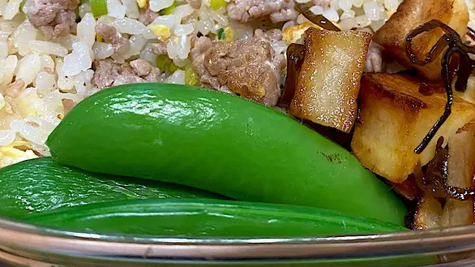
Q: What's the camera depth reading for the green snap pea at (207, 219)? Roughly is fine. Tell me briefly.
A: Estimated at 142 millimetres.
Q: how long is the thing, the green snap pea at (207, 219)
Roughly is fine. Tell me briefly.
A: Maybe 67 millimetres.
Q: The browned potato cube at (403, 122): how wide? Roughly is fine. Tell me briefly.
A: I'd put it at 21 millimetres.
